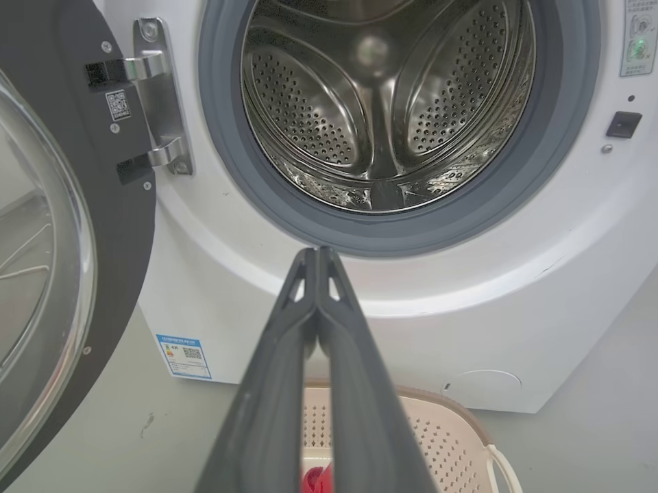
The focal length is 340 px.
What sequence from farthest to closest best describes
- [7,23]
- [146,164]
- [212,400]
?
[212,400]
[146,164]
[7,23]

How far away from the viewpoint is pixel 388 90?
632 millimetres

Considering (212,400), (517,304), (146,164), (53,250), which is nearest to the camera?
(53,250)

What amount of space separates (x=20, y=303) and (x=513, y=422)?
0.665 m

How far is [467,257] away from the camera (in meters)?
0.393

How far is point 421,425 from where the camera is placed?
454 mm

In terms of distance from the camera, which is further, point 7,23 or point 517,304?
point 517,304

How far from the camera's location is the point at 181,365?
550mm

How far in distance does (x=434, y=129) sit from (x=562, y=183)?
395 mm

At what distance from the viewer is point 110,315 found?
299 millimetres

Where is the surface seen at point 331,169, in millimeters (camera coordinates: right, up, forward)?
(4, 170, 744)

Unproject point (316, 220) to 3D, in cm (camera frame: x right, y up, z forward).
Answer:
(-1.5, 3.1, 39.3)

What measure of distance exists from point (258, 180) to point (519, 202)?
26.9 cm

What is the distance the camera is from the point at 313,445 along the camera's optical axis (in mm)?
488

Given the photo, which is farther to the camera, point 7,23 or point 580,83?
point 580,83

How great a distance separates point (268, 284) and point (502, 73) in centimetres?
57.5

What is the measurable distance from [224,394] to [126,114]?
0.473 meters

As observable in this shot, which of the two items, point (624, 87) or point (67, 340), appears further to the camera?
point (624, 87)

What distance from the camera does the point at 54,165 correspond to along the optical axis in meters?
0.169

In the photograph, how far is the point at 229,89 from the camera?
30.3 cm

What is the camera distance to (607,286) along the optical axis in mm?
375

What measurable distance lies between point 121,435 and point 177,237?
1.214 ft

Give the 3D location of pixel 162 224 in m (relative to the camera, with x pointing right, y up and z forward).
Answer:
(-0.188, 0.025, 0.376)
